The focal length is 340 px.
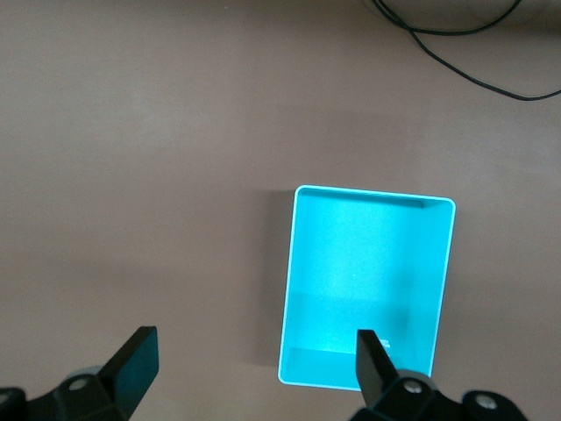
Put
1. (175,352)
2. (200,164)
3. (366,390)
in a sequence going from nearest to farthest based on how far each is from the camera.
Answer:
1. (366,390)
2. (200,164)
3. (175,352)

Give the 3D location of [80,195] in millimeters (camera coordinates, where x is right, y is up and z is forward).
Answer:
(-373, 31, 620)

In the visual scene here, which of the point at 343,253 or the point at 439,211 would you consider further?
the point at 343,253

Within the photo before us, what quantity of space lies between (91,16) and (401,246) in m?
0.678

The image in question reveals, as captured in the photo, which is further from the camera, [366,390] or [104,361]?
[104,361]

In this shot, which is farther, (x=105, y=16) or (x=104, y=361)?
(x=104, y=361)

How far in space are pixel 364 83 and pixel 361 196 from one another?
0.633 ft

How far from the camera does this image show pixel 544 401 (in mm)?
631

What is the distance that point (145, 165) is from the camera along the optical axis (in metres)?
0.610

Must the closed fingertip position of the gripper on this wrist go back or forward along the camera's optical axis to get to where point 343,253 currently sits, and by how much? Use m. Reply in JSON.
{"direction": "forward", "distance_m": 0.449}

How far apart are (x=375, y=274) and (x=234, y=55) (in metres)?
0.459

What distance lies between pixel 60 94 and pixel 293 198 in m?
0.456

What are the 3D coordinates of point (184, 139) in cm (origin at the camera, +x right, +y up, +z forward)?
(-17.4, 12.8, 60.2)

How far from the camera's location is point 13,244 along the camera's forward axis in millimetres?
635

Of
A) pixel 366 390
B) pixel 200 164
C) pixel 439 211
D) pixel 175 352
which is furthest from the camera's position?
pixel 175 352

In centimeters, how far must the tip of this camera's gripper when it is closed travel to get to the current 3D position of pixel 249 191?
45.7

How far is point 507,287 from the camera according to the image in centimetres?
61.0

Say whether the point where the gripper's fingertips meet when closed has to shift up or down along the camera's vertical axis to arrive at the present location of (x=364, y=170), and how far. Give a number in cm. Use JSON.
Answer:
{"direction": "up", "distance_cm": 13.2}

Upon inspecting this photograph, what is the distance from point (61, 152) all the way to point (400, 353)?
72.6 cm

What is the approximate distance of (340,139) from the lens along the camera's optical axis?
23.33 inches

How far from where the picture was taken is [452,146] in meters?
0.587

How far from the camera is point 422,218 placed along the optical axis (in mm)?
602

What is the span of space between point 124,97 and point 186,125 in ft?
0.399

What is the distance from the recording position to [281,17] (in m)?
0.573

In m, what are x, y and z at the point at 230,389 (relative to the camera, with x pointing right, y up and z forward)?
(-0.101, -0.344, 0.652)

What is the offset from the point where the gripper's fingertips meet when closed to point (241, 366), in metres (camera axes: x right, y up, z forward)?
(-0.068, -0.235, 0.482)

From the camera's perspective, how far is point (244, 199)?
0.610 m
